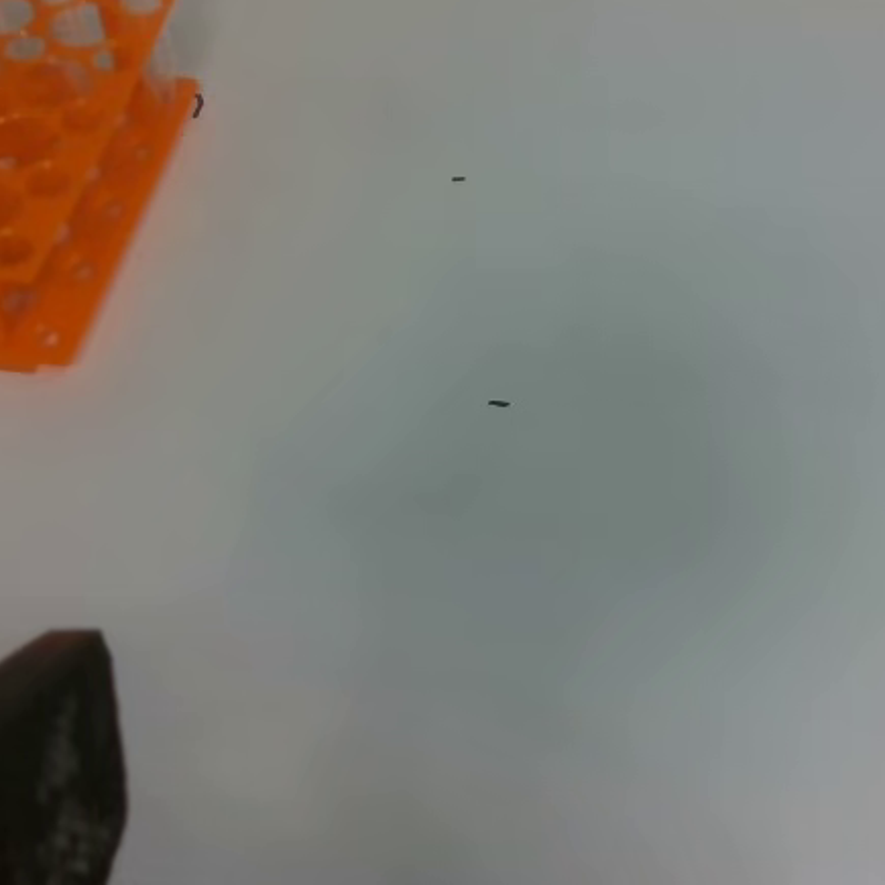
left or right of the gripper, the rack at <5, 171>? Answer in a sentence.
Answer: Relative to my fingers, the rack at <5, 171> is on my left.
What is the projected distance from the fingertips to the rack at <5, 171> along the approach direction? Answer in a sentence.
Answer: The remaining forward travel before the fingers are even with the rack at <5, 171> is 14.0 in.
